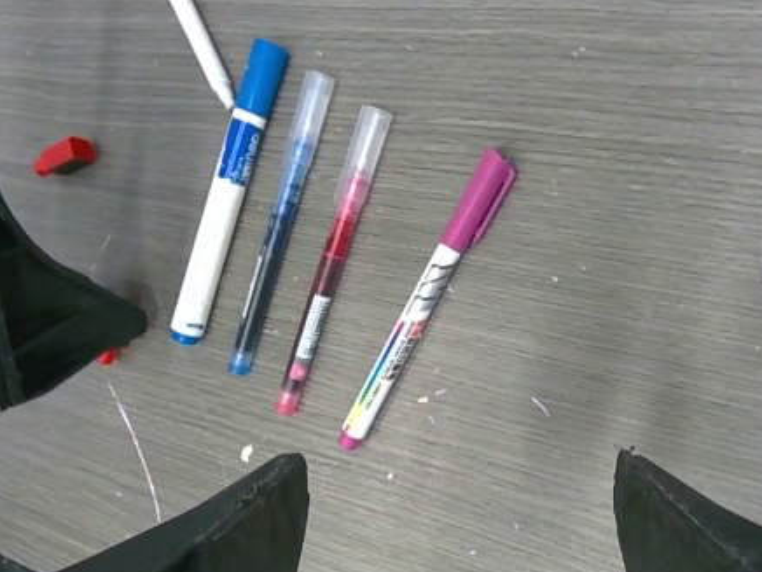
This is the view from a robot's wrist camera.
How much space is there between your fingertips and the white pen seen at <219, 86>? 252 mm
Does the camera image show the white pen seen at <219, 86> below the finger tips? no
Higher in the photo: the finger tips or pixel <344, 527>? the finger tips
